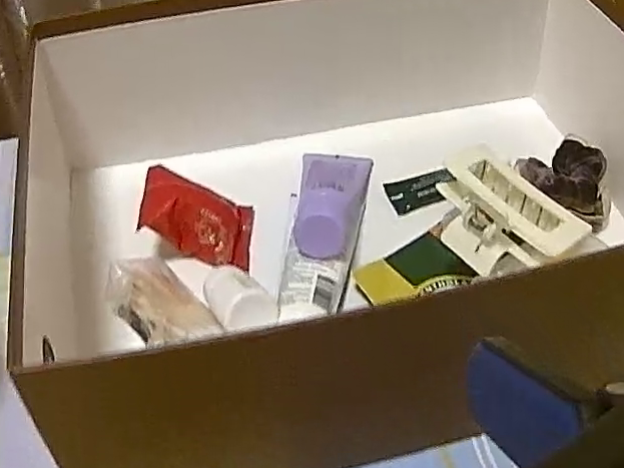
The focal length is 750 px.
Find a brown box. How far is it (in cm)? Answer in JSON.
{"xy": [342, 406], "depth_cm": 27.9}
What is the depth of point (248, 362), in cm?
24.8
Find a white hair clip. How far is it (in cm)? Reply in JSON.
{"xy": [518, 205], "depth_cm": 37.1}
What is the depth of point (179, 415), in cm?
26.2
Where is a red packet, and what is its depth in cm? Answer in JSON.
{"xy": [192, 215], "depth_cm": 41.1}
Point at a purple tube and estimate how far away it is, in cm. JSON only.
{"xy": [323, 224], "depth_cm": 38.6}
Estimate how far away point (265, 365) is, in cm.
25.0
